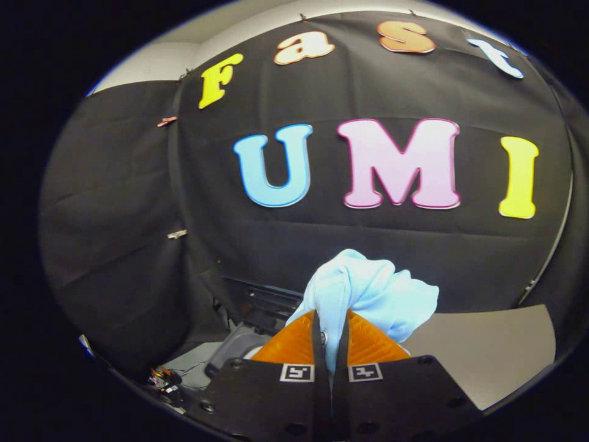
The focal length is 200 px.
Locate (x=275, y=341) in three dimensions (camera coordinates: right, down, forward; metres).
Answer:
(-0.014, 0.076, 0.093)

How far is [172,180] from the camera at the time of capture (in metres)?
0.92

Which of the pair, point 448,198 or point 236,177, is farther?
point 236,177

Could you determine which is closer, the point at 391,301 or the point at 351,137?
the point at 391,301

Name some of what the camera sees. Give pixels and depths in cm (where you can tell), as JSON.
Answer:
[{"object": "grey tabletop", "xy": [487, 350]}, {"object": "washing machine", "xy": [235, 350], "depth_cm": 49.5}]

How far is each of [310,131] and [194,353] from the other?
5.358ft

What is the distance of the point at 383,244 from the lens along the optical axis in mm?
598

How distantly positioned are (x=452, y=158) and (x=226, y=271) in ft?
3.73

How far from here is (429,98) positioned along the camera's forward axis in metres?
0.37

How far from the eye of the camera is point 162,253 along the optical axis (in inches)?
35.06

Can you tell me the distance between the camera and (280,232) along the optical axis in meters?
0.76

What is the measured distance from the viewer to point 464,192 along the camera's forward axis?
41.7 centimetres

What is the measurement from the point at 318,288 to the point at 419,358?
9.5 cm

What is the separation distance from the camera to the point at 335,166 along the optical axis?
1.928ft

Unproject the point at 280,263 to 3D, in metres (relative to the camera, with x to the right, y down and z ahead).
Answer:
(-0.064, 0.202, 0.822)

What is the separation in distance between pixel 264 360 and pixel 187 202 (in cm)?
106.9

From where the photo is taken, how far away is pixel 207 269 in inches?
41.06

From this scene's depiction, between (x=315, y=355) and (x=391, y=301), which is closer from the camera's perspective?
(x=315, y=355)
